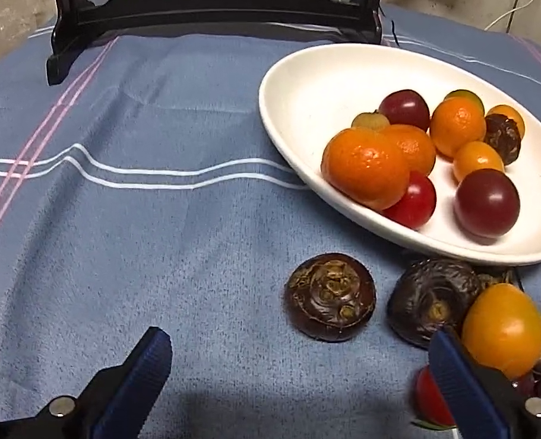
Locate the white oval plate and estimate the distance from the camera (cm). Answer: (530, 232), 20.0 centimeters
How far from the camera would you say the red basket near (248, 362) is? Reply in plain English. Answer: I'd need a view that shows the red basket, and this one doesn't.
